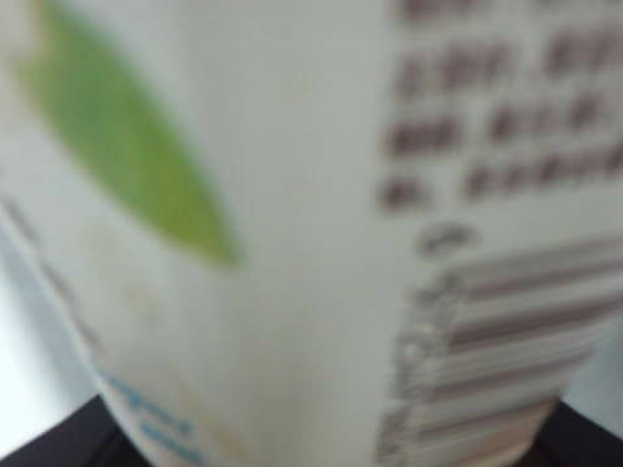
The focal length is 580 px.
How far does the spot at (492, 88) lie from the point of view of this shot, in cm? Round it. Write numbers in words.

Five centimetres.

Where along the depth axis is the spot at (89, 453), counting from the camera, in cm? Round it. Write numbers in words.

Eight centimetres.

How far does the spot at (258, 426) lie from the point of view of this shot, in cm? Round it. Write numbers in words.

Six centimetres.

